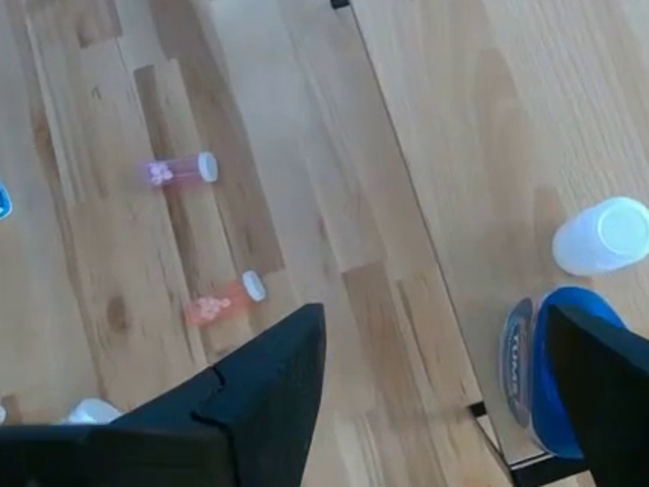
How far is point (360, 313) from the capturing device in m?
0.427

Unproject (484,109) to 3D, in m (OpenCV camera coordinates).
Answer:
(0.098, -0.082, 0.288)

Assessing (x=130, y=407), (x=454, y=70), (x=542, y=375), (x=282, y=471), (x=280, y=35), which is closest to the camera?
(x=282, y=471)

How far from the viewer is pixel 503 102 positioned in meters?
0.286

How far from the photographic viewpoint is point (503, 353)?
25.9 cm

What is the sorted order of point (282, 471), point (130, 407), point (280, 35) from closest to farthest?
point (282, 471) → point (130, 407) → point (280, 35)

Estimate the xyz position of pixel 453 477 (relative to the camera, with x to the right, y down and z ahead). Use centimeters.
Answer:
(10.7, 19.4, 39.6)

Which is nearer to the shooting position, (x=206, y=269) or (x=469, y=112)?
(x=469, y=112)

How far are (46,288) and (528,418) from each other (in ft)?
1.401

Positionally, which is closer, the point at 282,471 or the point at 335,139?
the point at 282,471

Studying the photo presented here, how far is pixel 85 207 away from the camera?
0.478m

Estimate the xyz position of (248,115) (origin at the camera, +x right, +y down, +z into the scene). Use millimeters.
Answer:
(-68, -119, 470)

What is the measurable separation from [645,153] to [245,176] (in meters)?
0.324

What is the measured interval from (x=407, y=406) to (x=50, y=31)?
1.603 ft

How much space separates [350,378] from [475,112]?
24.5 centimetres

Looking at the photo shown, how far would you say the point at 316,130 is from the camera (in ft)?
1.503

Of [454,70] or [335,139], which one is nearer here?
[454,70]

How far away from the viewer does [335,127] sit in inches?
17.94

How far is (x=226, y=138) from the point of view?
18.48 inches

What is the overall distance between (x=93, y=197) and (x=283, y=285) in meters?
0.194

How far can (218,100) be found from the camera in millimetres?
476

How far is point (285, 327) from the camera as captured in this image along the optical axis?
0.093m

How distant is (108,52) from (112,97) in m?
0.048
